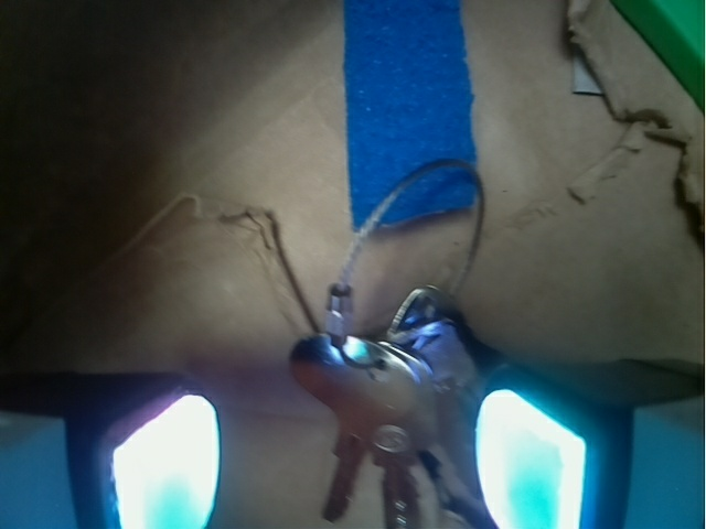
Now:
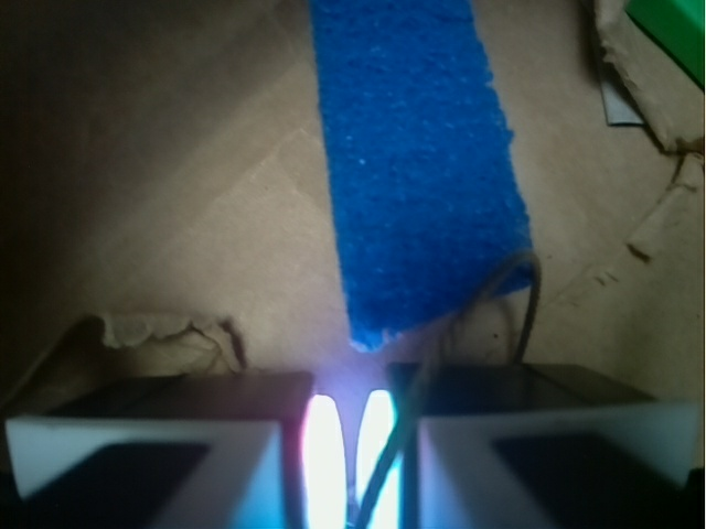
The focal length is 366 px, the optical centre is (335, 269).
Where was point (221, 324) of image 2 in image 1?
[265, 213]
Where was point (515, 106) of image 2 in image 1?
[499, 71]
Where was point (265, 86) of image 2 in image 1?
[307, 42]
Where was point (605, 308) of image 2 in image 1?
[541, 232]
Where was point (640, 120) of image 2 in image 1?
[599, 91]
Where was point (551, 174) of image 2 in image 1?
[517, 128]
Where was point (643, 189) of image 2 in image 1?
[591, 146]
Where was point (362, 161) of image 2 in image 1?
[368, 108]
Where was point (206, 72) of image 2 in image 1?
[265, 29]
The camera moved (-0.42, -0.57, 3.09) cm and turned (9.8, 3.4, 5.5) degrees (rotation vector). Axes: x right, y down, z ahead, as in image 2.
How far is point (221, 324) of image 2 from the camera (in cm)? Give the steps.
In image 1: (265, 213)
Lens distortion: small
With the camera's turn undone = (265, 213) rotated by (-9.8, -3.4, -5.5) degrees = (241, 284)
Shift in y = 284 − 324 = -40 px
Pixels from centre = 284 − 269 = 15 px
Depth = (focal length × move down − pixels from centre × move ahead) ÷ shift = (366 × (-0.57) − 15 × 3.09) ÷ (-40) = (-208.62 − 46.35) ÷ (-40) = -254.97 ÷ (-40) = 6.4 cm
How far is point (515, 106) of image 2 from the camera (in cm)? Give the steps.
In image 1: (499, 71)
Lens distortion: too large to triangulate
Estimated depth ≈ 7.4 cm
